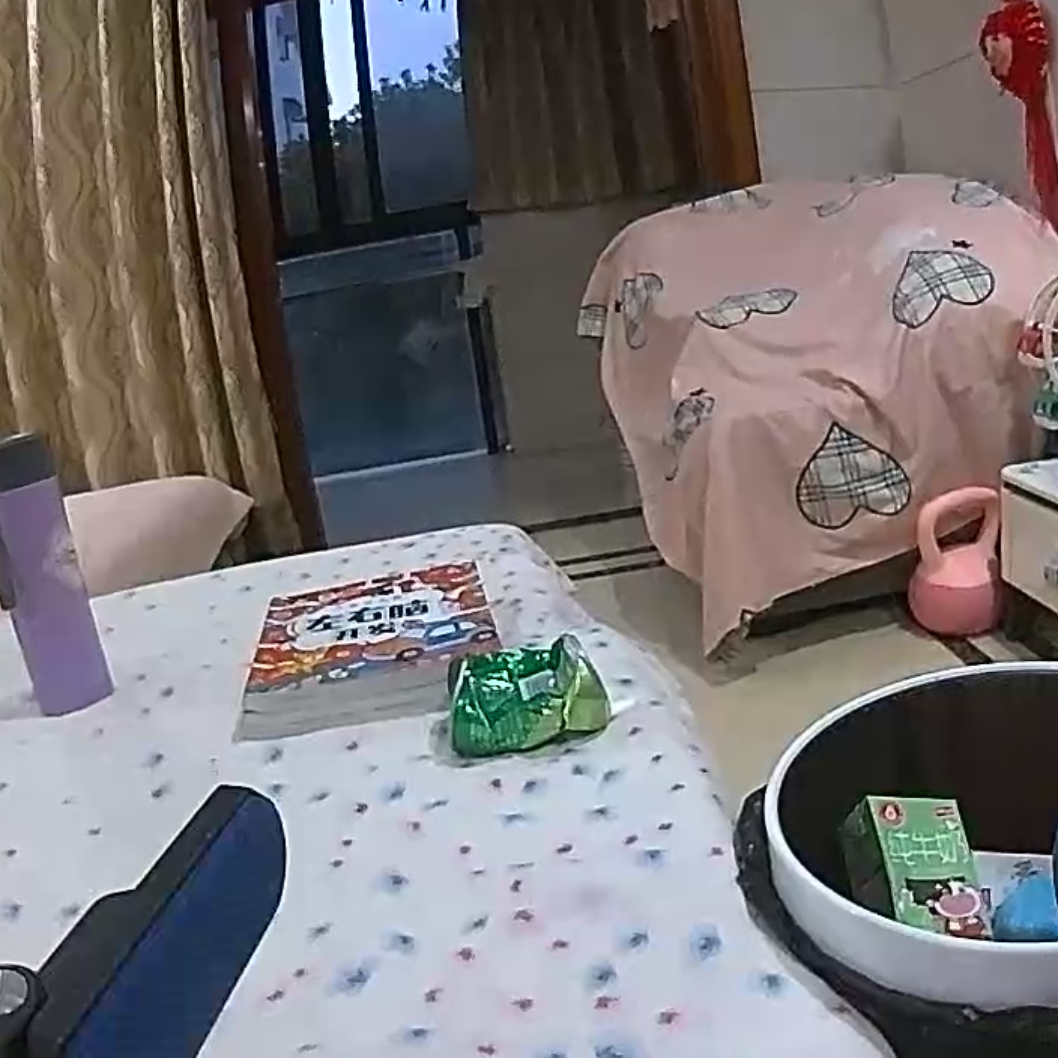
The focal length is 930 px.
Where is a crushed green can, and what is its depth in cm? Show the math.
Pixel: (522, 699)
Edges: (450, 714), (600, 681)
Size in pixels = √((600 − 450)² + (714 − 681)²) = 154 px
Physical size ≈ 7.9 cm
Distance = focal length × physical size / size in pixels = 930 × 7.9 / 154 = 47.7 cm
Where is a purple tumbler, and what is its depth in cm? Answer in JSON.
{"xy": [29, 543], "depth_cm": 52.0}
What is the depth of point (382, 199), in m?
3.652
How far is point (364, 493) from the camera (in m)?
3.498
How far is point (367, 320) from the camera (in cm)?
374.8
